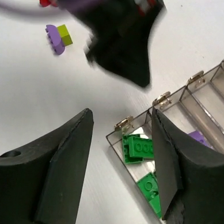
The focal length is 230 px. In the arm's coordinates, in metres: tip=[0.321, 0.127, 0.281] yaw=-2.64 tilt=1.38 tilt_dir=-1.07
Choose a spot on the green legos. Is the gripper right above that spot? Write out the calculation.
Green legos: at (143, 149)
Spot straight below the gripper: (124, 172)
Gap right in the picture ≈ 0.030 m
Gap up in the picture ≈ 0.029 m
Picture right, in the arm's axes = (cos(yaw), sin(yaw)) = (cos(-2.64), sin(-2.64)) = (-0.877, -0.481)
Picture up, in the arm's axes = (-sin(yaw), cos(yaw)) = (0.481, -0.877)
Move = gap right * picture right + gap up * picture up = 0.030 * (-0.877, -0.481) + 0.029 * (0.481, -0.877) = (-0.012, -0.040) m
Target = tip + move = (0.321, 0.127) + (-0.012, -0.040) = (0.309, 0.087) m
Distance to move = sqrt((-0.012)^2 + (-0.040)^2) = 0.042 m
Lined up (within 0.02 m)? 0.042 >= 0.02, so no
